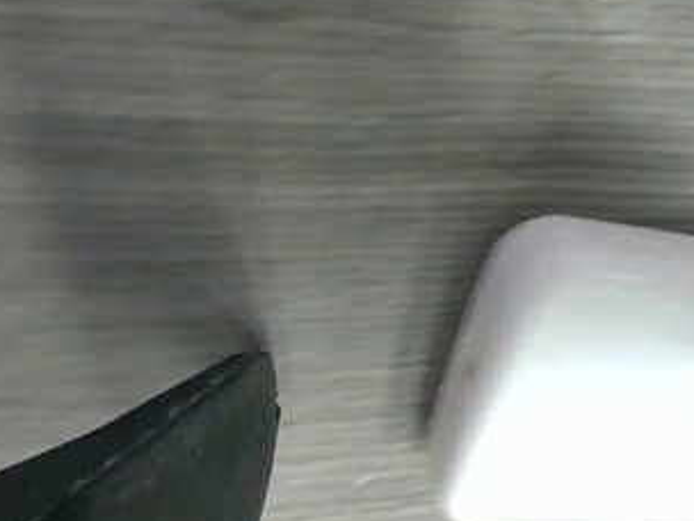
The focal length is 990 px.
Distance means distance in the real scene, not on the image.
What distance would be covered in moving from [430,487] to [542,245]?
5.6 centimetres

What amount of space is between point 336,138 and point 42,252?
1.63 inches

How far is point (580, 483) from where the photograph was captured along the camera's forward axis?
15.9 centimetres

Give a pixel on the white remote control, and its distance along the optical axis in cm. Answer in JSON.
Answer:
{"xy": [681, 389], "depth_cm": 15.2}

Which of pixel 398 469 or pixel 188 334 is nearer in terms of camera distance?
pixel 188 334

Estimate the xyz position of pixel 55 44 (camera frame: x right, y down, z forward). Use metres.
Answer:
(-0.034, -0.026, 0.128)

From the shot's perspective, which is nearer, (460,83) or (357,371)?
(460,83)

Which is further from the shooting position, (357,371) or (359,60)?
(357,371)

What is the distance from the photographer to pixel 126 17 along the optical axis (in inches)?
5.00

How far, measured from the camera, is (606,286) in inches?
5.52

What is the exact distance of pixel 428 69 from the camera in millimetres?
136

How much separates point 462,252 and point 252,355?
3.5 centimetres

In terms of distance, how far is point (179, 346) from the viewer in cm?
15.2

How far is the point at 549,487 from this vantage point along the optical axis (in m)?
0.158

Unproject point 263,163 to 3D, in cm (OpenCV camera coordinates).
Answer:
(-1.1, -1.3, 13.9)

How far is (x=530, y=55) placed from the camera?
0.137m

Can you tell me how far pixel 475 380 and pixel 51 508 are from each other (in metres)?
0.069

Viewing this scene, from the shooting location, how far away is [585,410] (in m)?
0.151
